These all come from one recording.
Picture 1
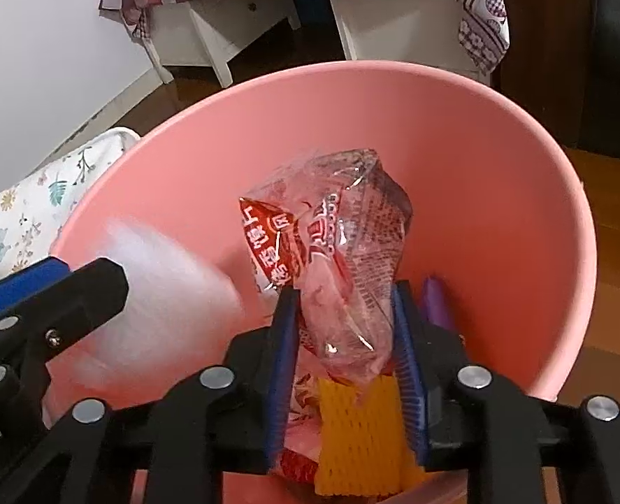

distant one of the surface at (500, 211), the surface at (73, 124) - the surface at (73, 124)
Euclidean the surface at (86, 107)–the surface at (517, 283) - 1605 millimeters
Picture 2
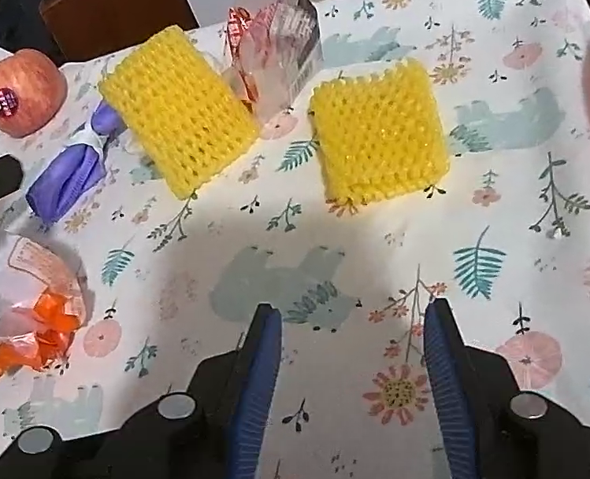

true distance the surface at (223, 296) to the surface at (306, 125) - 107 millimeters
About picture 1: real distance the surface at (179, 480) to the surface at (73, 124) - 1635 millimeters
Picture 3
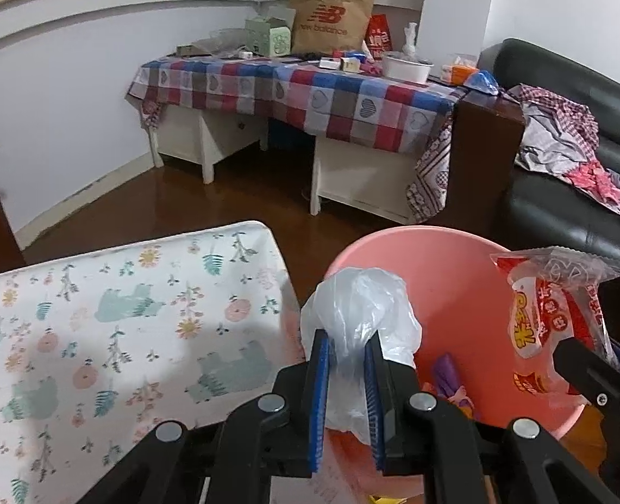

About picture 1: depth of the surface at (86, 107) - 1378 millimeters
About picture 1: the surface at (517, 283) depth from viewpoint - 181 millimeters
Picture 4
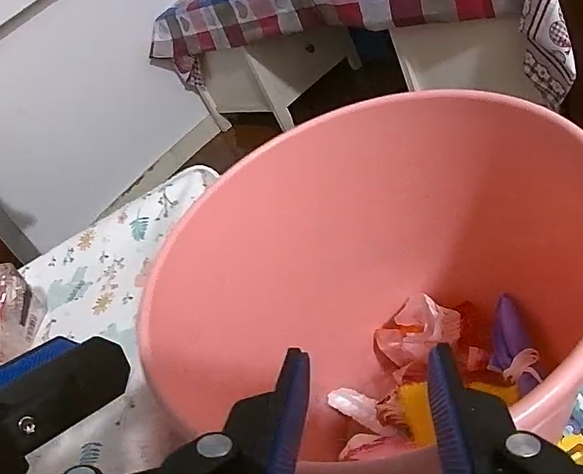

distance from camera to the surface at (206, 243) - 257 millimeters
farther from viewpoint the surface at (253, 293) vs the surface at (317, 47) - the surface at (317, 47)
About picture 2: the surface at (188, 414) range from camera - 81 millimeters
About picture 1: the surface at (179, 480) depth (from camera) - 58 millimeters
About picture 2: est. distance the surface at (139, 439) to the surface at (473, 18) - 286 millimeters
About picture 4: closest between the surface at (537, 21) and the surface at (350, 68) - the surface at (537, 21)
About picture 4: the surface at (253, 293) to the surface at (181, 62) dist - 1476 millimeters
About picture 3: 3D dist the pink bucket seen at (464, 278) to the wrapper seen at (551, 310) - 203 millimeters
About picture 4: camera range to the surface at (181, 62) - 1542 millimeters
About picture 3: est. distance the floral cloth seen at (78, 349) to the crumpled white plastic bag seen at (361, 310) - 242 millimeters
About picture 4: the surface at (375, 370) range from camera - 366 millimeters
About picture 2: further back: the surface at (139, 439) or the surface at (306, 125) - the surface at (306, 125)
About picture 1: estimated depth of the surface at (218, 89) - 1399 millimeters
